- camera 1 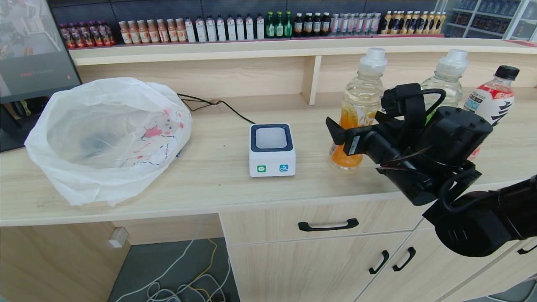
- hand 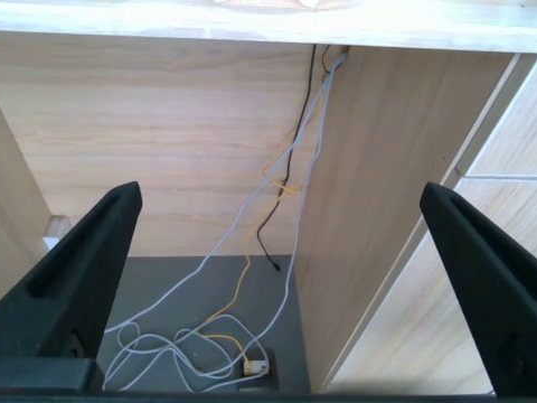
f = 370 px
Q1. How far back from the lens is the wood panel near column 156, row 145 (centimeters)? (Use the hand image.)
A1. 95

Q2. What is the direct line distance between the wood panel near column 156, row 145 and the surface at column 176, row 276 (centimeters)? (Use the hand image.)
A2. 46

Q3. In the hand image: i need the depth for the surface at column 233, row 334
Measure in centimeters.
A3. 110

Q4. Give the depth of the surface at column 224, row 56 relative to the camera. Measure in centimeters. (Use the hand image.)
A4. 80

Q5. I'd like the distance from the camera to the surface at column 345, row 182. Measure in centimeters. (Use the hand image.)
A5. 75

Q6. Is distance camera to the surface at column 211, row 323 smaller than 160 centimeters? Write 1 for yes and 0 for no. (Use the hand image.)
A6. 1

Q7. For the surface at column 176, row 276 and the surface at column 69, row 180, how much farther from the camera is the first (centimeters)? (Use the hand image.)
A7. 19

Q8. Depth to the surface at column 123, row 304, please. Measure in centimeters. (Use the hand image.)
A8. 114

